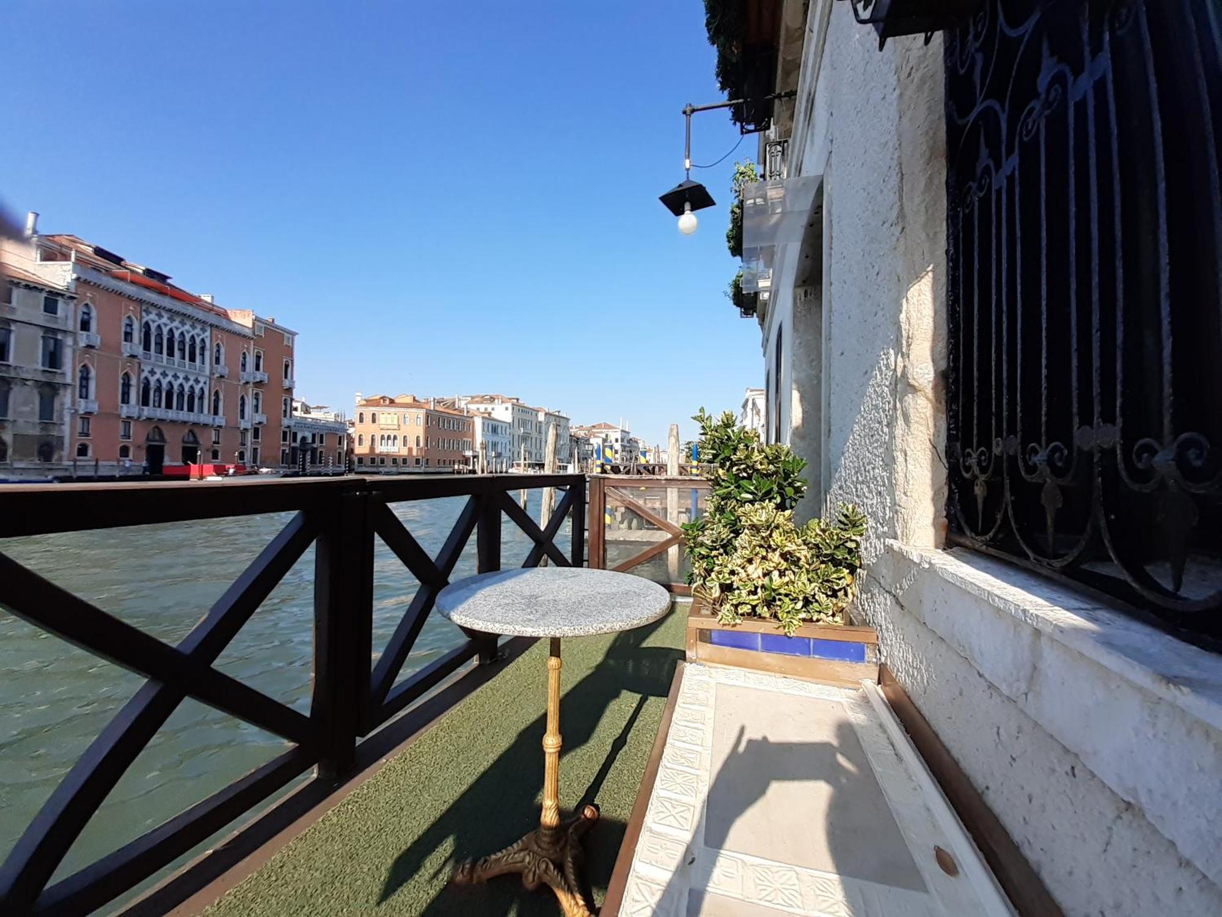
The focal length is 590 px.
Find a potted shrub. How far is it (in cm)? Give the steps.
Location: (771, 565)
Endpoints: (702, 411), (820, 680)
Span in the image = √((820 - 702)² + (680 - 411)²) = 294 px
True span ≈ 95.6 cm
Distance from the camera = focal length · true span / span in the image = 590 · 95.6 / 294 = 191.9 cm
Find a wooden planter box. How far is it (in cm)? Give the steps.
Location: (782, 649)
Endpoints: (687, 634), (877, 659)
Span in the image = √((877 - 687)² + (659 - 634)²) = 192 px
True span ≈ 60.0 cm
Distance from the camera = focal length · true span / span in the image = 590 · 60.0 / 192 = 184.4 cm
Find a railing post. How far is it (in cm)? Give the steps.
Location: (342, 629)
Endpoints: (337, 779), (347, 493)
Span in the image = √((347 - 337)² + (779 - 493)²) = 286 px
True span ≈ 82.1 cm
Distance from the camera = focal length · true span / span in the image = 590 · 82.1 / 286 = 169.4 cm
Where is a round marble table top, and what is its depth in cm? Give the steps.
Location: (553, 601)
Endpoints: (439, 601), (668, 601)
Span in the image = 668 - 439 = 229 px
True span ≈ 57.5 cm
Distance from the camera = focal length · true span / span in the image = 590 · 57.5 / 229 = 148.1 cm
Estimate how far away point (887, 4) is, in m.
1.31
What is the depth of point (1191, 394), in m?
0.89
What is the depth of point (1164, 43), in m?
0.90
